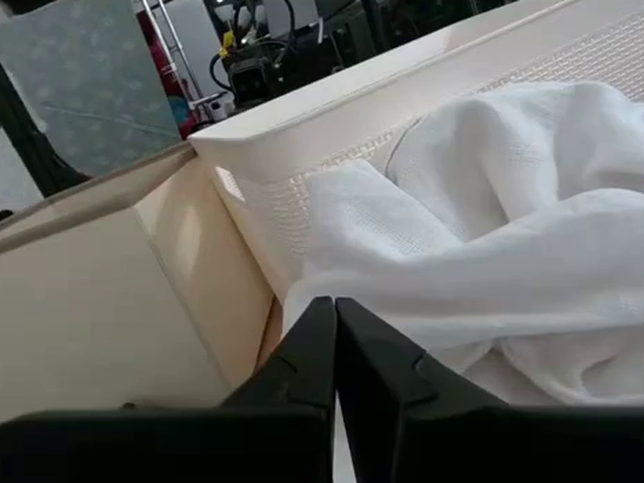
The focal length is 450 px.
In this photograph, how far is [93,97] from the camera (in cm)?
102.9

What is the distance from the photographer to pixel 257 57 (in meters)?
0.588

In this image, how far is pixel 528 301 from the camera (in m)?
0.156

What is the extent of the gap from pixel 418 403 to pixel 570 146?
18.6cm

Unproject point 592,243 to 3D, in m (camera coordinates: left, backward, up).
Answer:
(-0.089, -0.153, -0.001)

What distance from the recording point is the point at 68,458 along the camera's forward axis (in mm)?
34

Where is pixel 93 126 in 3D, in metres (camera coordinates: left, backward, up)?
(0.555, -1.045, 0.279)

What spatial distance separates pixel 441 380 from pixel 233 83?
58.7 cm

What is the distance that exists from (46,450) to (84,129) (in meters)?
1.187

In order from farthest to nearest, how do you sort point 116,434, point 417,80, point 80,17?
point 80,17 → point 417,80 → point 116,434

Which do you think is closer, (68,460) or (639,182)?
(68,460)

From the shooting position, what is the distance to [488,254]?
0.506ft

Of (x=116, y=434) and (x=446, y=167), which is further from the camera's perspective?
(x=446, y=167)

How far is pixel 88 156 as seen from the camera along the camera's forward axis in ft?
3.485

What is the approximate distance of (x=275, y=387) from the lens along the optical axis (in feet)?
0.207

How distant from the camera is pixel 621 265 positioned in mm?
152

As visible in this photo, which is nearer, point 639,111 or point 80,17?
point 639,111

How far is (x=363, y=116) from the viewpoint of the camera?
0.216 metres

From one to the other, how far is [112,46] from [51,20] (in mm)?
139

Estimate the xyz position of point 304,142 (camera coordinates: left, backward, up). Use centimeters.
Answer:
(0.9, -21.5, 4.7)

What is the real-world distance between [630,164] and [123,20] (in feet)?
3.659

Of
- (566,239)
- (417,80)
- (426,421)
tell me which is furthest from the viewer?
(417,80)

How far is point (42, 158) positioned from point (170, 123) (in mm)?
487
